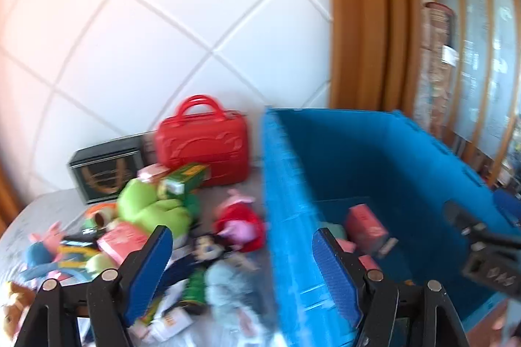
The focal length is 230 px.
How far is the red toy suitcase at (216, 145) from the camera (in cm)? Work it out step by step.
Physical size ≈ 29.2 cm
Edges: (163, 120), (248, 160)
Apparent size = sqrt((248 - 163)^2 + (160 - 120)^2) = 94 px
Distance from the camera = focal length * physical size / apparent size = 230 * 29.2 / 94 = 71.4 cm
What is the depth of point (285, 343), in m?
0.320
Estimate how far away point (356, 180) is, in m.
0.635
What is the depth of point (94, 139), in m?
0.713
